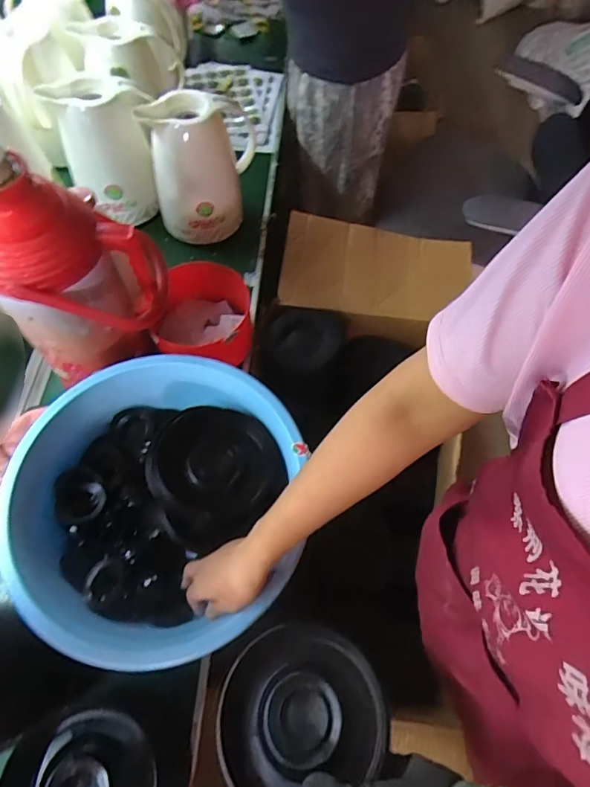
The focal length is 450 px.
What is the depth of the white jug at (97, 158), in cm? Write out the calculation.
Edges: (84, 73), (146, 222)
Actual span ≈ 31.4 cm
Apparent span = √((146 − 84)² + (222 − 73)²) = 161 px
Distance from the camera = focal length × actual span / apparent span = 450 × 31.4 / 161 = 87.8 cm
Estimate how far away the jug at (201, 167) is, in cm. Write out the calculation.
Edges: (194, 89), (194, 245)
Actual span ≈ 29.8 cm
Apparent span = 245 − 89 = 156 px
Distance from the camera = focal length × actual span / apparent span = 450 × 29.8 / 156 = 86.0 cm
